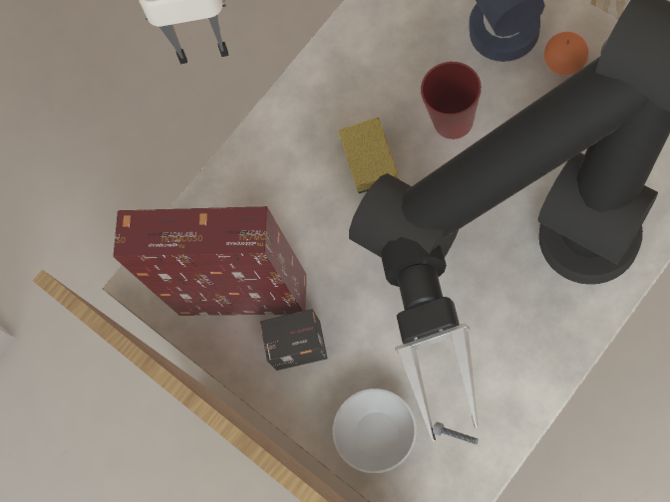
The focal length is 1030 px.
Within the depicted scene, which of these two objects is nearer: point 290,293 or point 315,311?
point 290,293

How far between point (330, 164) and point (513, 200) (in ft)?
0.91

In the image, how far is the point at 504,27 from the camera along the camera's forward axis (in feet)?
4.79

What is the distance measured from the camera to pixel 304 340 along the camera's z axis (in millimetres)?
1391

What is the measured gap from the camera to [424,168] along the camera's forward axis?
1.52 metres

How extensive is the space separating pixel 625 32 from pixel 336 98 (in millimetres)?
564

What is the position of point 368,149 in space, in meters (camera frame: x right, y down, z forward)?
(0.049, -0.148, 1.508)

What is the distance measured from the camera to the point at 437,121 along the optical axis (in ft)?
4.80

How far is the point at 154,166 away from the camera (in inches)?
91.36

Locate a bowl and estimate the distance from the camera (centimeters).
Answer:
(374, 430), 140.2 centimeters

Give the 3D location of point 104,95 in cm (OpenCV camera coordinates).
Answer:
(-53.9, -36.4, 239.8)

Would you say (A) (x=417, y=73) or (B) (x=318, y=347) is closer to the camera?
(B) (x=318, y=347)

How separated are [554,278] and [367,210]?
293 millimetres

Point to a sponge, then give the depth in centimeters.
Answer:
[367, 152], 150.7 centimeters

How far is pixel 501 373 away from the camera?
1.41 m

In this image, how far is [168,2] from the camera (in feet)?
3.75

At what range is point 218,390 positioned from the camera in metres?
2.13

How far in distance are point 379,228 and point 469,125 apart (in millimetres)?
253

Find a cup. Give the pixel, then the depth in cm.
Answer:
(452, 97), 152.2 cm

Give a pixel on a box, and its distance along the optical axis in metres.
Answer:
(293, 340), 1.393 metres
